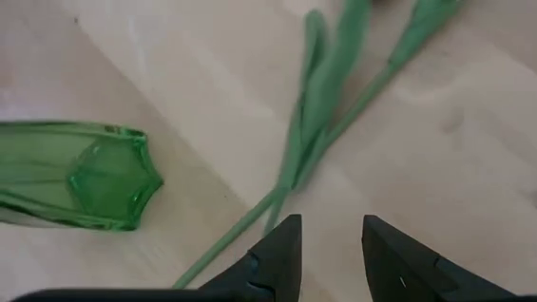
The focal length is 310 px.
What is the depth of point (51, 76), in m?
0.199
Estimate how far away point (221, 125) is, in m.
0.168
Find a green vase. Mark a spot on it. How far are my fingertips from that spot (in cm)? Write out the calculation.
Where the fingertips would meet: pixel (336, 224), depth ≈ 10.9 cm
Green vase: pixel (106, 190), depth ≈ 15.2 cm
Ahead = object depth - fingertip depth = 15.2 - 10.9 = 4.3 cm
Right of the fingertips ≈ -11.1 cm
Down from the fingertips ≈ -0.9 cm
Straight-line distance = √(ahead² + right² + down²) = √(4.3² + (-11.1)² + (-0.9)²) = 11.9 cm
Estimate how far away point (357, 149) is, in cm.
15.1
